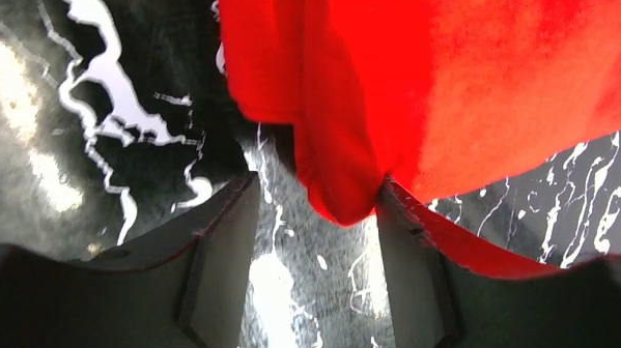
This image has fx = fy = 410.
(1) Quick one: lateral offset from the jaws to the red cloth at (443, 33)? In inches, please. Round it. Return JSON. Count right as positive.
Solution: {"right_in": 2}
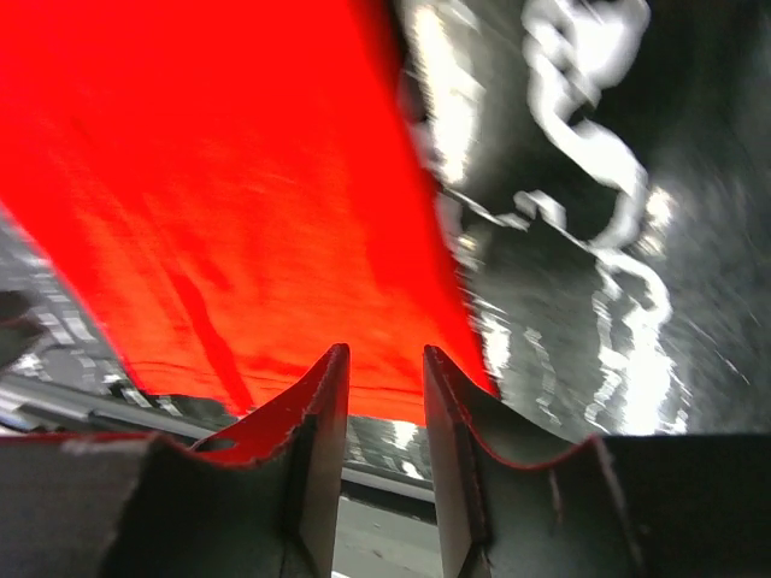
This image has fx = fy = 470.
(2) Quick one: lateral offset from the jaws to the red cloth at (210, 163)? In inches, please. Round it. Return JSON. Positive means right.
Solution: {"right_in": -3}
